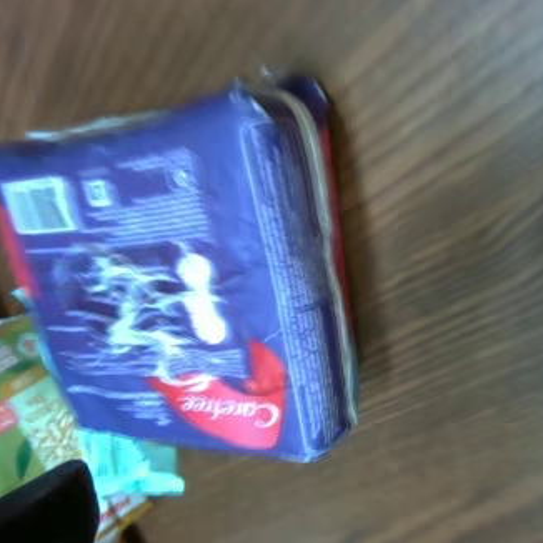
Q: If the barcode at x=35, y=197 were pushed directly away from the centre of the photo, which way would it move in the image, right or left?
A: Left.
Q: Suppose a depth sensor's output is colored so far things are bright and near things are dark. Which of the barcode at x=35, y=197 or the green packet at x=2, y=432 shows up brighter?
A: The green packet.
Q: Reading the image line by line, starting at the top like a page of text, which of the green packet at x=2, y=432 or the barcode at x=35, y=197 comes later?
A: The green packet.
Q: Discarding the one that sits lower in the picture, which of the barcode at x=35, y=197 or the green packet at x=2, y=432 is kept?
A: The barcode.
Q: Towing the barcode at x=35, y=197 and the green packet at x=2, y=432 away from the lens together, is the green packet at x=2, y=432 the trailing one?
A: No.
